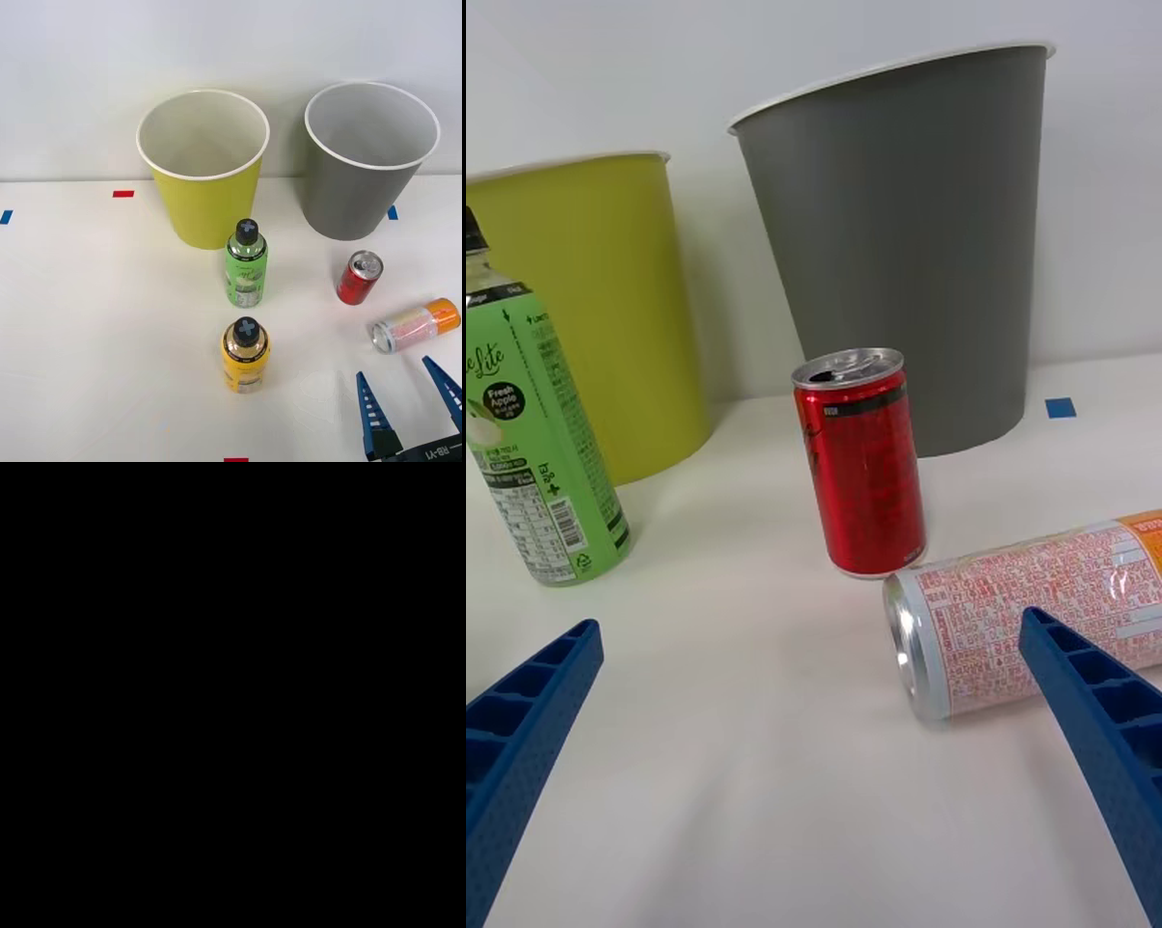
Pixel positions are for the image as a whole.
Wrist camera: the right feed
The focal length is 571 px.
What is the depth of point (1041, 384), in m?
0.479
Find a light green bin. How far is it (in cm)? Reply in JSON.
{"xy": [604, 304], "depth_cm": 39.4}
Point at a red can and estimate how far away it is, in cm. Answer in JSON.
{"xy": [862, 462], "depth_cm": 25.7}
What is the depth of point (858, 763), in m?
0.197
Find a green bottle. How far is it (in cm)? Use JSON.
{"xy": [531, 435], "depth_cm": 29.1}
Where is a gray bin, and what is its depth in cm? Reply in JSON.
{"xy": [901, 241], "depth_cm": 33.2}
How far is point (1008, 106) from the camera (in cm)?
30.9
